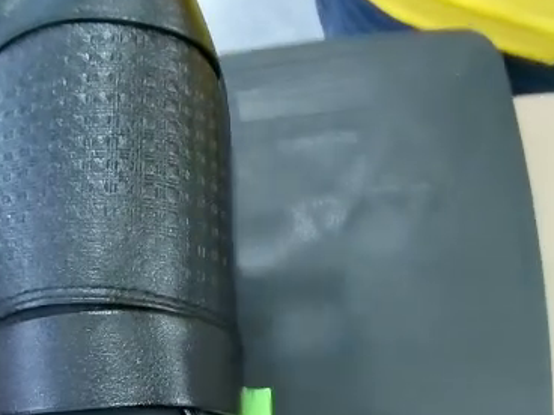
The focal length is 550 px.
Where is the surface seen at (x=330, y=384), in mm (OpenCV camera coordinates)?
(25, 80, 241)

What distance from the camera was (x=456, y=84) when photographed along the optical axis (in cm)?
25.5

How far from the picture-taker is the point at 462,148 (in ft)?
0.833

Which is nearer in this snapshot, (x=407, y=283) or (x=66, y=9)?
(x=66, y=9)

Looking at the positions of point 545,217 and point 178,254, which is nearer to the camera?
point 178,254

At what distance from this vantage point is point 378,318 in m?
0.245

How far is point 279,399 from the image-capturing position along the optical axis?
23.9 cm

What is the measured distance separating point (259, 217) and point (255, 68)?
70 millimetres

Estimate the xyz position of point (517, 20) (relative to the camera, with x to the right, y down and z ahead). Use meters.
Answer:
(0.180, -0.144, 0.370)

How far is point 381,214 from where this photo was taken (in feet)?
0.816

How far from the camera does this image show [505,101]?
25.7cm

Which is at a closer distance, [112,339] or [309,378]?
[112,339]

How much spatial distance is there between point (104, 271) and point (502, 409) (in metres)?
0.221

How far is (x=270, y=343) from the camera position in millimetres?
240

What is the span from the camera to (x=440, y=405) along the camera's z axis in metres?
0.244

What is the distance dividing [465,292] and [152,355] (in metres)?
0.186

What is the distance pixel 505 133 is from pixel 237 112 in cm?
13.2
